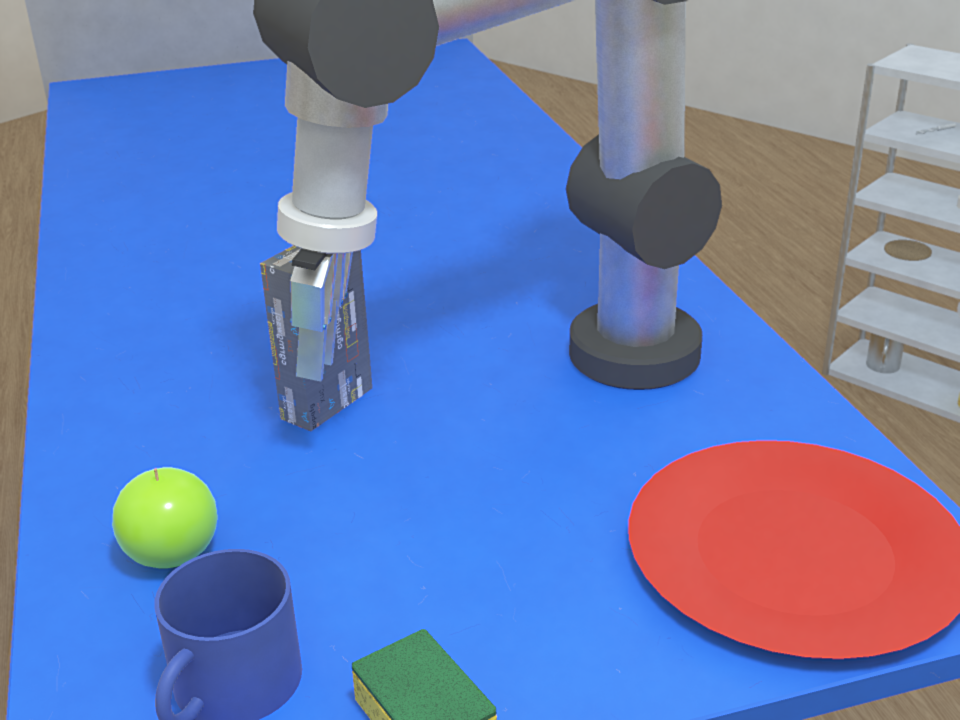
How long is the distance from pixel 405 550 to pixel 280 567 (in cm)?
15.6

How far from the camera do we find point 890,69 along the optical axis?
2246 millimetres

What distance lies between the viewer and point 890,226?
3.282 meters

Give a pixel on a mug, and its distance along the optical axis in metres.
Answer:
(234, 662), 0.775 metres

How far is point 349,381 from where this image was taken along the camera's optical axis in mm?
1134

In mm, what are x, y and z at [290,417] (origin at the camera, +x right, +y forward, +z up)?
(-180, 1115, -55)

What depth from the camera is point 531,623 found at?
0.881 meters

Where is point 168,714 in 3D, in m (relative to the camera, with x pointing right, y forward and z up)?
(-0.200, 0.756, -0.228)

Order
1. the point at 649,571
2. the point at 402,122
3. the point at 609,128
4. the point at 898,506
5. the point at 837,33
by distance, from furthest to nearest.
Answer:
the point at 837,33 → the point at 402,122 → the point at 609,128 → the point at 898,506 → the point at 649,571

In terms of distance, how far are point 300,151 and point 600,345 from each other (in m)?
0.391

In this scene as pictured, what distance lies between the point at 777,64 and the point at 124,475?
329.8 centimetres

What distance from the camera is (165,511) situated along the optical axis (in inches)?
35.57

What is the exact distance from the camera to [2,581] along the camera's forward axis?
2.095 m

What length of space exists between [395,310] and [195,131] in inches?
27.20

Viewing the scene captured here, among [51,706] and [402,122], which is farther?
[402,122]

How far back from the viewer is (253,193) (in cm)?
160.7

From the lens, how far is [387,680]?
0.788 metres
